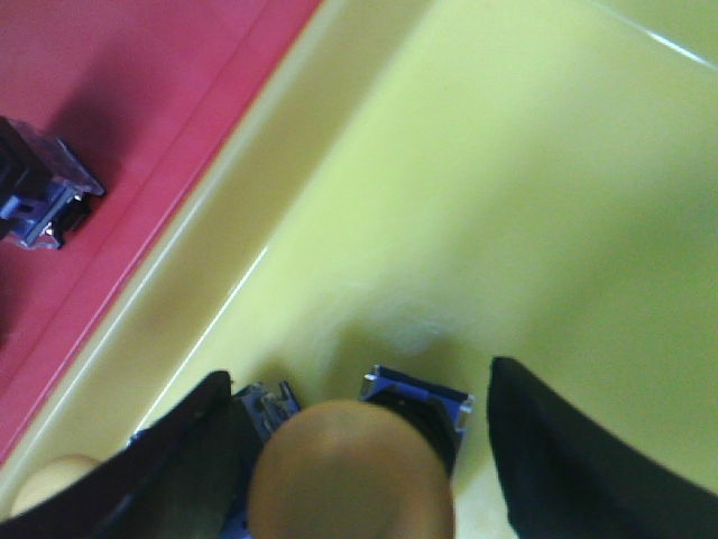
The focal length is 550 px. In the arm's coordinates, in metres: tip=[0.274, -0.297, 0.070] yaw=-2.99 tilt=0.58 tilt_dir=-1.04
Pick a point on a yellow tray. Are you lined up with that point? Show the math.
Yellow tray: at (460, 184)
Going straight down, the gripper lands at: (369, 408)
Error right in the picture ≈ 0.019 m
Error up in the picture ≈ 0.063 m
Picture right, in the arm's axes = (cos(yaw), sin(yaw)) = (cos(-2.99), sin(-2.99)) = (-0.989, -0.151)
Picture up, in the arm's axes = (-sin(yaw), cos(yaw)) = (0.151, -0.989)
Move = error right × picture right + error up × picture up = 0.019 × (-0.989, -0.151) + 0.063 × (0.151, -0.989) = (-0.009, -0.065) m
Goal = tip + move = (0.274, -0.297) + (-0.009, -0.065) = (0.265, -0.362) m
Distance to move = √((-0.009)² + (-0.065)²) = 0.066 m
Lined up (within 0.02 m)? 0.066 ≥ 0.02, so no
